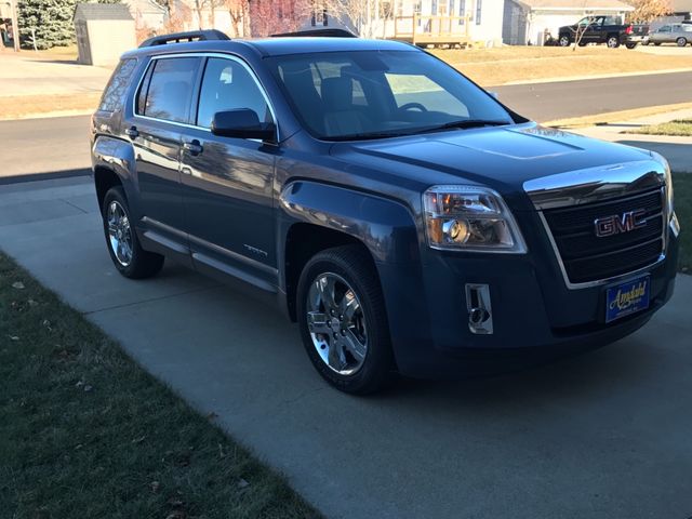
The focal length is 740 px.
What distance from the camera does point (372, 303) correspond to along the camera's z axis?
3.78 m

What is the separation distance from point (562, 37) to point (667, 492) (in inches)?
1972

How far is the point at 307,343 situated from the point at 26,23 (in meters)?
49.2

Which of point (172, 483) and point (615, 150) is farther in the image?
point (615, 150)

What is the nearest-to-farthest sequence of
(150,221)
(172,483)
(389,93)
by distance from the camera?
(172,483) < (389,93) < (150,221)

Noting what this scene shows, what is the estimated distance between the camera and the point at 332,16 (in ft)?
118

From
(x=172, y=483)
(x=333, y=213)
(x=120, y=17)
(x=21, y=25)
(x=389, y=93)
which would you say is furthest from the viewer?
(x=21, y=25)

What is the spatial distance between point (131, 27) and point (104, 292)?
1262 inches

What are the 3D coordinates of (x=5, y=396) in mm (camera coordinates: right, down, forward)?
(-1931, 777, 4199)

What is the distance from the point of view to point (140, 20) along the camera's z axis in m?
44.5

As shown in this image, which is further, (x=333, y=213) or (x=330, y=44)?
(x=330, y=44)

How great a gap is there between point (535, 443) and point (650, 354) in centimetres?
141

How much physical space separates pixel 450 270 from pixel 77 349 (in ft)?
9.01

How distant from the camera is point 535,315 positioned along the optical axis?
137 inches

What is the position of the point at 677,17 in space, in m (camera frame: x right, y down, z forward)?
(30.28, -22.08, 67.56)

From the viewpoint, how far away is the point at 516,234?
11.3 ft

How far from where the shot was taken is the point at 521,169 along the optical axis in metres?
3.63

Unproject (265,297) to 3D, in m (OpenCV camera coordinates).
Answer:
(-0.51, 0.24, 4.71)

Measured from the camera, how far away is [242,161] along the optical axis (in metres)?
4.61

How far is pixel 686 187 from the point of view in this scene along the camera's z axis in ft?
28.0

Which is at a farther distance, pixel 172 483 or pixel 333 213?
pixel 333 213

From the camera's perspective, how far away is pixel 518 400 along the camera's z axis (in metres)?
4.04

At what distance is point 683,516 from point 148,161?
437 centimetres
